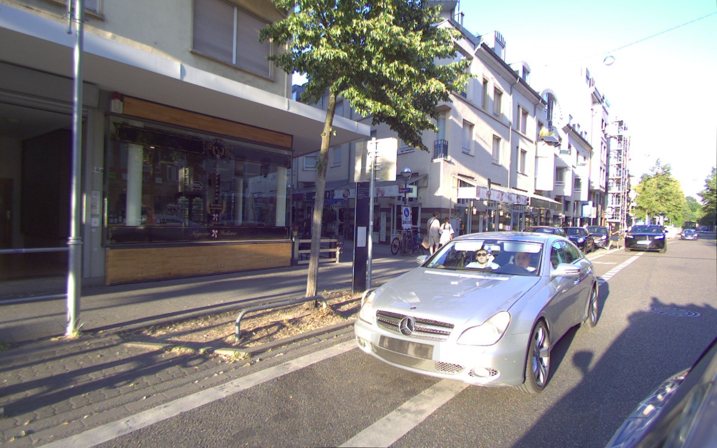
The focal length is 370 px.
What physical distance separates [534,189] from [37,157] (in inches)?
1109

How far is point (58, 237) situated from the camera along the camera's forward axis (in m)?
8.70

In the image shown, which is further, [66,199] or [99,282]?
[66,199]

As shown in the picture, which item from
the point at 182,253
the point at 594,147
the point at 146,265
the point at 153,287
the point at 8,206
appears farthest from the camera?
the point at 594,147

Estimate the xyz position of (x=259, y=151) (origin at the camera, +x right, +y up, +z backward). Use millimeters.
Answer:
(-2464, 1720, -9711)

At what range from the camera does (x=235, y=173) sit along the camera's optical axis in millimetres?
11900

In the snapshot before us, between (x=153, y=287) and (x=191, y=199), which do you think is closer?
(x=153, y=287)

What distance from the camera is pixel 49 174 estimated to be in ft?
29.8

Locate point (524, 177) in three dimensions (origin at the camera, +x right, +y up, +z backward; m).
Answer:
(11.93, 2.86, -25.89)

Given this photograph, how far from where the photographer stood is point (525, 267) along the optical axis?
4890 mm

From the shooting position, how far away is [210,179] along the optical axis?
17.7 m

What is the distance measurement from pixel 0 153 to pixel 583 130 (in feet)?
153

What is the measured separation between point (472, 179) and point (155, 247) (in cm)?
1446

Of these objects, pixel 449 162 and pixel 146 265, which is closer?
pixel 146 265

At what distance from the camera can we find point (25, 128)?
350 inches

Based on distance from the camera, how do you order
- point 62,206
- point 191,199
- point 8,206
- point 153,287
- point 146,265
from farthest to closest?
point 191,199 > point 8,206 > point 62,206 > point 146,265 > point 153,287

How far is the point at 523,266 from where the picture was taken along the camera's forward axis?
471cm

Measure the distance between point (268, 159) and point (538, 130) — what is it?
25067mm

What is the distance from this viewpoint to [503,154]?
22805 mm

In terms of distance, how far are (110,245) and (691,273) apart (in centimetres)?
1550

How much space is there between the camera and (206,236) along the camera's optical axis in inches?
341

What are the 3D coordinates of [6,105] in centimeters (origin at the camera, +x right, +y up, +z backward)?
(-655, 207, -699)

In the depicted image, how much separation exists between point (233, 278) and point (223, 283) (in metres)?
0.64
